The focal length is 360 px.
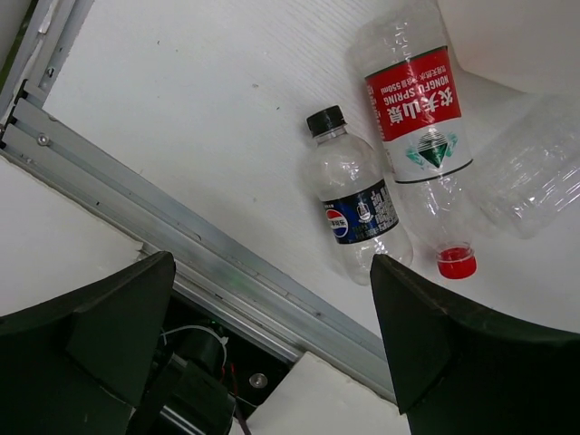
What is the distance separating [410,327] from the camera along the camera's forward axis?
4.01 inches

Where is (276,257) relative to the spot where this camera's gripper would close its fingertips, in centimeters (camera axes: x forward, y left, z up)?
(21.4, 0.1, -2.1)

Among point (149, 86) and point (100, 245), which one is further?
point (100, 245)

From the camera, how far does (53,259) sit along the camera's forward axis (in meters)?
0.369

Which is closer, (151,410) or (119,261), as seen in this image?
(151,410)

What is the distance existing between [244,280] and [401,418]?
241 mm

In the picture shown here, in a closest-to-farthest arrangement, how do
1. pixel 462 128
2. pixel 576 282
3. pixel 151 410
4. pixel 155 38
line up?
pixel 151 410 < pixel 462 128 < pixel 155 38 < pixel 576 282

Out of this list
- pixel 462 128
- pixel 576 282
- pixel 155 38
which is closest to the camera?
pixel 462 128

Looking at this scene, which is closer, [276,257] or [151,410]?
[151,410]

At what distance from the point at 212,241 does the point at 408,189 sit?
0.665ft

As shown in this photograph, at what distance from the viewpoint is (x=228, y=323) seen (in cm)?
38.9

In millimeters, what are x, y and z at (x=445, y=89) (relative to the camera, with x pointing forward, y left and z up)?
(258, -119, 96)

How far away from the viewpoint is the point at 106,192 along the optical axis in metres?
0.366

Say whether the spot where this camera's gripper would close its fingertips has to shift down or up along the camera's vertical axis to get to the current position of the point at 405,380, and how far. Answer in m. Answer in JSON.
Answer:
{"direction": "down", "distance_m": 0.031}

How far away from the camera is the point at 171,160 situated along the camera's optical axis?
342 millimetres

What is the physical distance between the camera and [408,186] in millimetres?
289

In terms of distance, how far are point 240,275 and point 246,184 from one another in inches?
4.11

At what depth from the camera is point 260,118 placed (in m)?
0.327

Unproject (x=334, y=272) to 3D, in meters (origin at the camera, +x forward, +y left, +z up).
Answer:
(0.365, -0.053, -0.053)

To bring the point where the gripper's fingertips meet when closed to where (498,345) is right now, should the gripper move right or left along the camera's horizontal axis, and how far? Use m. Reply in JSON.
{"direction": "right", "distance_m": 0.042}

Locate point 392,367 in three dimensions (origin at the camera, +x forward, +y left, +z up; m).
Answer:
(0.119, -0.037, -0.049)

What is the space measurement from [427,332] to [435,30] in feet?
0.819

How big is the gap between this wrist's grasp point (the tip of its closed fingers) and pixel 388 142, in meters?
0.182

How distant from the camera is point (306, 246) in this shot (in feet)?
1.179

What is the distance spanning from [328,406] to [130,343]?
35.6 cm

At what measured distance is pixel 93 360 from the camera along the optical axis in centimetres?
9.0

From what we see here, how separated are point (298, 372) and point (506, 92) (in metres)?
0.344
